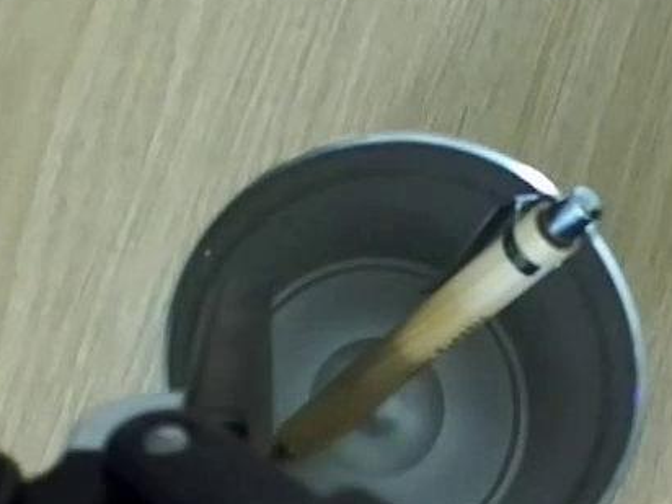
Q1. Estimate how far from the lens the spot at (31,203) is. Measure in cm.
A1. 33.2 cm

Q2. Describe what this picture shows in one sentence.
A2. A wooden-coloured pen with a silver push button leans inside a round grey metal-looking cup on a light wood-grain surface, with dark gripper parts at the lower left.

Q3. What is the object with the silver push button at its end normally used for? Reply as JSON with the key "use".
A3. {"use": "writing"}

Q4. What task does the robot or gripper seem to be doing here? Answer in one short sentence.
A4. It seems to be putting a pen into a cup or taking it out.

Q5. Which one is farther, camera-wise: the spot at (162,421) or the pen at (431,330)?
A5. the pen at (431,330)

